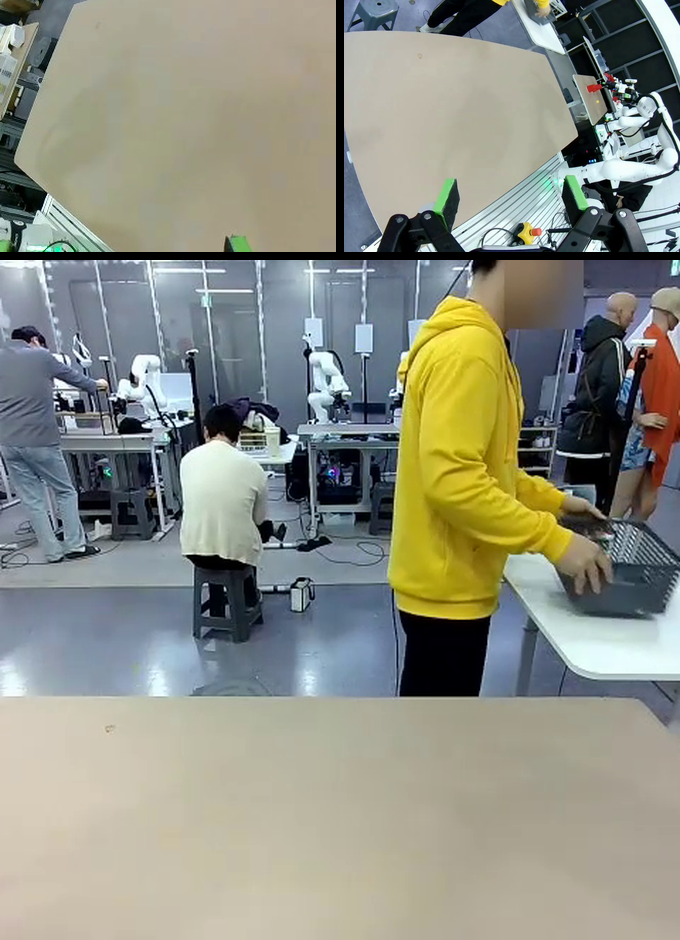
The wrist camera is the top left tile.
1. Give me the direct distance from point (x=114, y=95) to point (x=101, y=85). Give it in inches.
about 3.1 inches
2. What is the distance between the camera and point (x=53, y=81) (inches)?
about 45.0 inches
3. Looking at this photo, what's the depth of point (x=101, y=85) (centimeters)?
about 92.4 centimeters
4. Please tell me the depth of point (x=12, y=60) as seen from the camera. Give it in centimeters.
about 203.4 centimeters
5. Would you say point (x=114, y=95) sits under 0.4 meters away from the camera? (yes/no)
no
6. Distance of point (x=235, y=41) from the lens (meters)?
about 0.646 meters
